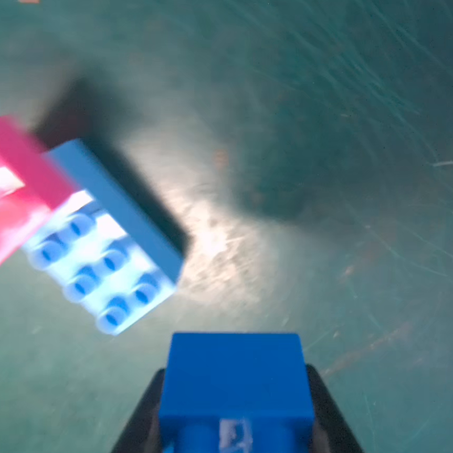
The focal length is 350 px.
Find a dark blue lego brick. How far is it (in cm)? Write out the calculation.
Pixel: (236, 414)
Endpoints: (160, 427), (311, 428)
Span in pixels = √((311 - 160)² + (428 - 427)²) = 151 px
Actual span ≈ 3.0 cm
Distance from the camera = focal length × actual span / span in pixels = 350 × 3.0 / 151 = 7.0 cm
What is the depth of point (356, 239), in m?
0.139
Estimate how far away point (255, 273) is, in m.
0.147
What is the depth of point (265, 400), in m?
0.072
